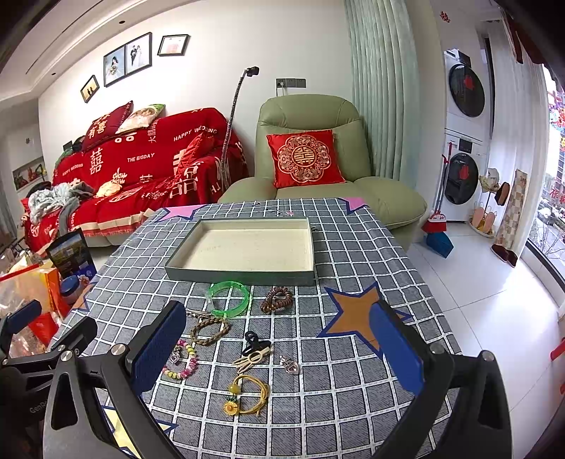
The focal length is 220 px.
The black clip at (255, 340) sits 272mm from the camera.
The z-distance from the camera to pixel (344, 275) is 398mm.
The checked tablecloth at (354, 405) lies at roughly 193mm from the camera.
